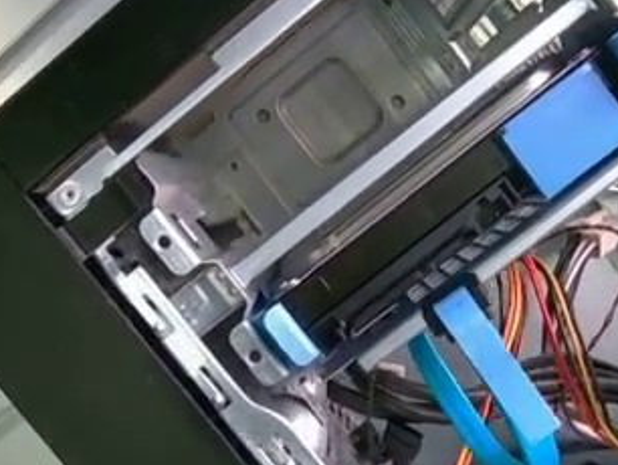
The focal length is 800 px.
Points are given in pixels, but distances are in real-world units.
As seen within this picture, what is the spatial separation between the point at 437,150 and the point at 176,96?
0.067 metres

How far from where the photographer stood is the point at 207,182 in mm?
303

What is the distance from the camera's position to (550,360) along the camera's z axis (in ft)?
1.011

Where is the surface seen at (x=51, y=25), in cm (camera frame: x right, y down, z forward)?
(-11.4, -9.1, 35.7)

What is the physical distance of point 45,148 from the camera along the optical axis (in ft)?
0.600

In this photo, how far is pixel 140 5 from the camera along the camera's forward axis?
0.179 meters

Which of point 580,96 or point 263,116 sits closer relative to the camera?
point 580,96

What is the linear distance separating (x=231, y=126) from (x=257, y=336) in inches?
6.69

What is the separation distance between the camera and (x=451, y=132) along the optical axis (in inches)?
8.06

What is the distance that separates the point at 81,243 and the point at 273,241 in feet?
0.155

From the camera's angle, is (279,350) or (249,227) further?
(249,227)

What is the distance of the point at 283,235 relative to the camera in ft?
0.664

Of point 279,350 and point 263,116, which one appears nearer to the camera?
point 279,350

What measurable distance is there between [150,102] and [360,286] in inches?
2.68

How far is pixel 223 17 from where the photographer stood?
18.0cm

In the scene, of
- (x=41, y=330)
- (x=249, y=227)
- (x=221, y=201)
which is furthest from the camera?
(x=249, y=227)

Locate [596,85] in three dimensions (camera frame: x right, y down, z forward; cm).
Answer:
(6.8, -3.4, 19.5)

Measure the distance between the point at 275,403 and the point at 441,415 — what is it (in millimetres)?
106

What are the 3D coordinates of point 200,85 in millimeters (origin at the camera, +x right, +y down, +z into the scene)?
(-25, -33, 187)

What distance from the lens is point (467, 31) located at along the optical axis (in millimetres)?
313

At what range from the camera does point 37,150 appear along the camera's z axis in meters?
0.183

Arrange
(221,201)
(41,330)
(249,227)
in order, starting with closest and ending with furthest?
(41,330)
(221,201)
(249,227)
